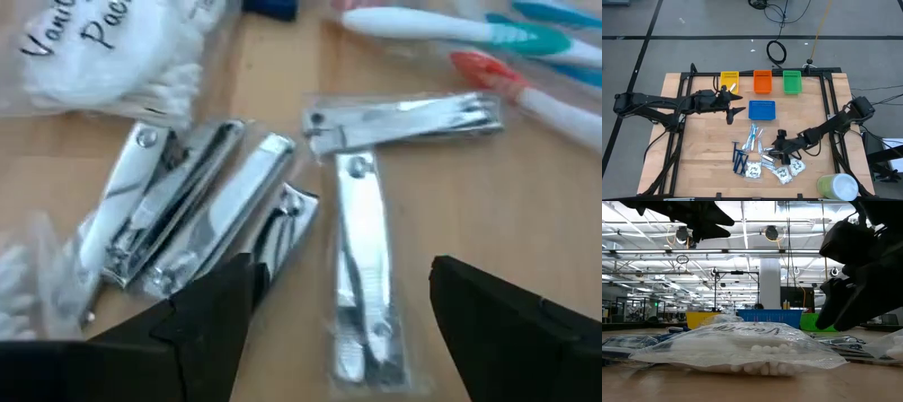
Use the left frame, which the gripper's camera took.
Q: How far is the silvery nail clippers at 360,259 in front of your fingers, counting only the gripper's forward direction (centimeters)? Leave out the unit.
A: 1.5
